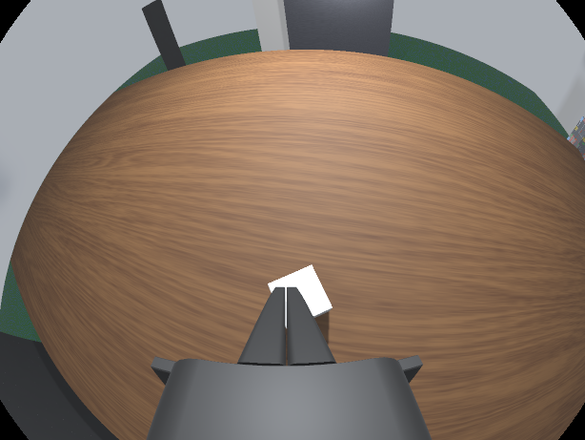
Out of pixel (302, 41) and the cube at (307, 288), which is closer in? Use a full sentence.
Of pixel (302, 41) and the cube at (307, 288), the shallower in depth is the cube at (307, 288).
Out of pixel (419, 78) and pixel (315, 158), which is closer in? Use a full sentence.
Of pixel (419, 78) and pixel (315, 158), the shallower in depth is pixel (315, 158).
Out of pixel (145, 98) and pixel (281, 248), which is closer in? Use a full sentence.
Of pixel (145, 98) and pixel (281, 248), the shallower in depth is pixel (281, 248).
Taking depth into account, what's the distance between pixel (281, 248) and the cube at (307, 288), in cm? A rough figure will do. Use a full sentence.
In the real scene, pixel (281, 248) and the cube at (307, 288) are separated by 5 centimeters, point to point.
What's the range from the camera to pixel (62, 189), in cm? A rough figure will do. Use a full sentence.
Measured from the camera, pixel (62, 189) is 29 centimeters away.
